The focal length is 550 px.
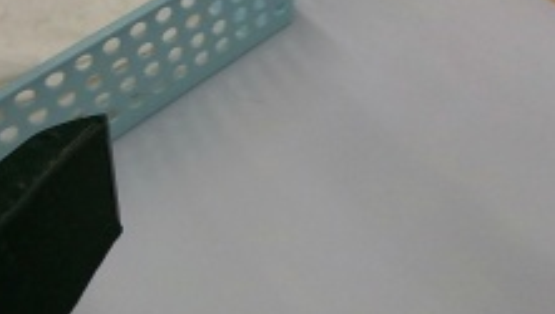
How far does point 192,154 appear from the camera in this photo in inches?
12.13

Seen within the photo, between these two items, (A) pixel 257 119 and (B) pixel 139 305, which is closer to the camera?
(B) pixel 139 305

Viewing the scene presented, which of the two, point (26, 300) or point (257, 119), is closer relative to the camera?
point (26, 300)

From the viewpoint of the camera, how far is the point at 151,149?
0.31 metres

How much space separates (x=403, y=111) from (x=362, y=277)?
10.1 cm

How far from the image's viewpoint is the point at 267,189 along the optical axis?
29.4 centimetres

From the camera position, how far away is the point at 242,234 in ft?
0.93

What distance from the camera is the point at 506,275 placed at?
0.26 m

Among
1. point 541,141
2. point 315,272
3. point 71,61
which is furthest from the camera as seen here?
point 541,141

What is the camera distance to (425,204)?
283 mm

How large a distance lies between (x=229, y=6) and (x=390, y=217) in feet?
0.47

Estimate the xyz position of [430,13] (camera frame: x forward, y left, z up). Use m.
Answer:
(0.350, -0.102, 0.095)

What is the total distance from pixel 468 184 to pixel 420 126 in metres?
0.04

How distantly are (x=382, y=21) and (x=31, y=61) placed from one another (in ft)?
0.70

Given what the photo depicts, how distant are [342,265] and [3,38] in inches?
8.91

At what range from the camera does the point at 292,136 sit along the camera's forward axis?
1.015ft

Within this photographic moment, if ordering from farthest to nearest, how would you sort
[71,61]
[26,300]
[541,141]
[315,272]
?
[541,141]
[315,272]
[71,61]
[26,300]

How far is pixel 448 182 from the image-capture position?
0.944ft

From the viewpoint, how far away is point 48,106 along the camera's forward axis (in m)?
0.26

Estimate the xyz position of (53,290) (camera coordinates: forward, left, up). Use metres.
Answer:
(0.077, 0.030, -0.018)

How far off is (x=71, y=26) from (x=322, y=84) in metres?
0.16

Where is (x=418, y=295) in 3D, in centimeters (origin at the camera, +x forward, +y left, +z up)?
(26.0, -6.6, -6.4)

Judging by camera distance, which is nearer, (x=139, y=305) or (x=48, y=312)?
(x=48, y=312)
